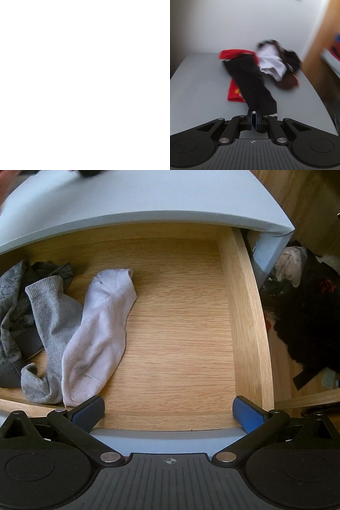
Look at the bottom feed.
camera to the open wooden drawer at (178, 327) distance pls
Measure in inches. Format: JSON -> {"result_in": 9.1}
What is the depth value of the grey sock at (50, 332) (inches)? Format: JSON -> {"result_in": 7.7}
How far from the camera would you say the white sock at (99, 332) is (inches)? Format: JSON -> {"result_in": 8.1}
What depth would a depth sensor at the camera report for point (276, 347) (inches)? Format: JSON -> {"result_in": 17.5}
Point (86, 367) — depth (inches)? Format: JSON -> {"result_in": 7.6}
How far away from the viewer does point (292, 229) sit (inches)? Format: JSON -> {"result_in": 5.3}
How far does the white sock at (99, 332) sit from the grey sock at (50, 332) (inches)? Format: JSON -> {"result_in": 2.3}
